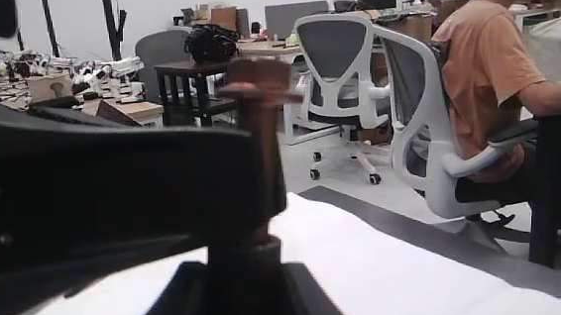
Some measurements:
<question>What is the true length of the sleeve at x=511, y=69, not its size in pixels? Answer in a sentence.</question>
<answer>That's around 0.21 metres.</answer>
<question>How far is the sleeve at x=511, y=69 from me, looking through this camera? Tell me briefly.</question>
<answer>1.31 metres, roughly.</answer>
